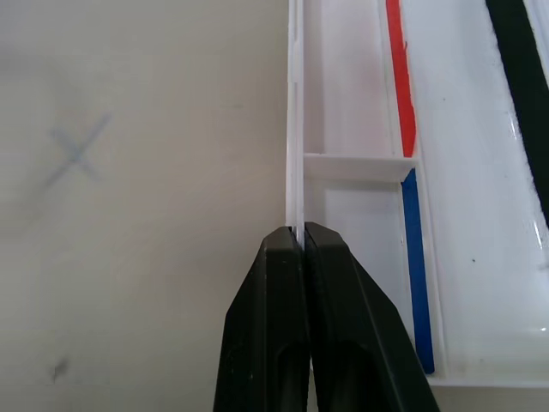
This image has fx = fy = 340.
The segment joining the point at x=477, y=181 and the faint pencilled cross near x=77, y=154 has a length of 5.8 inches.
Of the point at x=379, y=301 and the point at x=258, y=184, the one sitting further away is the point at x=258, y=184.
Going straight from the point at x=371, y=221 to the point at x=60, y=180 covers 4.6 inches.
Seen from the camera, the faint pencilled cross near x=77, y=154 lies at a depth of 5.2 inches.
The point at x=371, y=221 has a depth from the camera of 4.4 inches.
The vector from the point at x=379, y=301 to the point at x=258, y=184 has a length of 2.7 inches.
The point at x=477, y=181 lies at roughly 4.5 inches from the camera.
